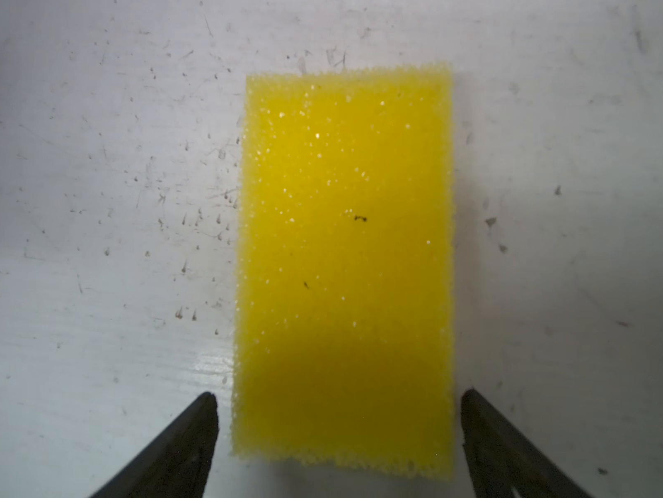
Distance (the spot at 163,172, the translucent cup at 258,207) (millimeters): No translucent cup visible.
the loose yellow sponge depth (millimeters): 88
